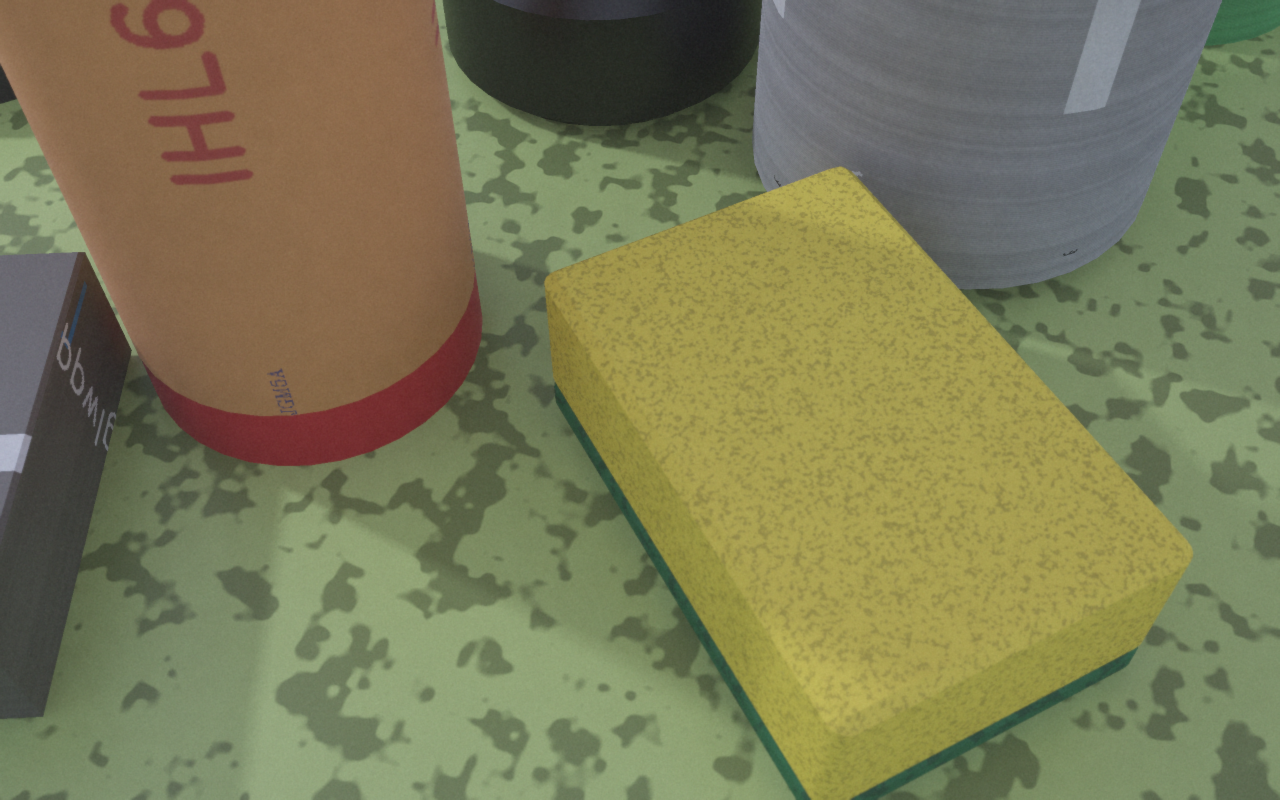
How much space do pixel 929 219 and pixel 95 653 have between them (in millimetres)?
163

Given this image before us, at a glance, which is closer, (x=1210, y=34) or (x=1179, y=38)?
(x=1179, y=38)

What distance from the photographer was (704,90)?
29.5cm

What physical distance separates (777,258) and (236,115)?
0.091 metres

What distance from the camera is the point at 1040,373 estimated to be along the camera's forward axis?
0.253 metres

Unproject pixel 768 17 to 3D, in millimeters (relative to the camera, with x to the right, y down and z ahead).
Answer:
(24, -72, 250)

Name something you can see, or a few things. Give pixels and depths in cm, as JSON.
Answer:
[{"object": "sponge", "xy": [852, 484], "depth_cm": 19.5}]

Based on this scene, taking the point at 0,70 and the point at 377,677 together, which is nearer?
the point at 377,677

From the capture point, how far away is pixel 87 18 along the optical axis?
16.6 cm

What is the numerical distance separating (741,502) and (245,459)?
3.88 inches

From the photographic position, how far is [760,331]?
0.702 ft

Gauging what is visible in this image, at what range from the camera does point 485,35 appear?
28.5cm

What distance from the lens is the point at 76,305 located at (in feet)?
0.757

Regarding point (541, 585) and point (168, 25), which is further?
point (541, 585)

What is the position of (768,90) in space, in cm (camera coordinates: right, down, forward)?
(2.5, -6.0, 25.9)

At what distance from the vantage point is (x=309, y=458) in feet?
0.784

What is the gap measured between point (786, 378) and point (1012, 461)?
0.119 ft

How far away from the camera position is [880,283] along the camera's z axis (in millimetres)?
220
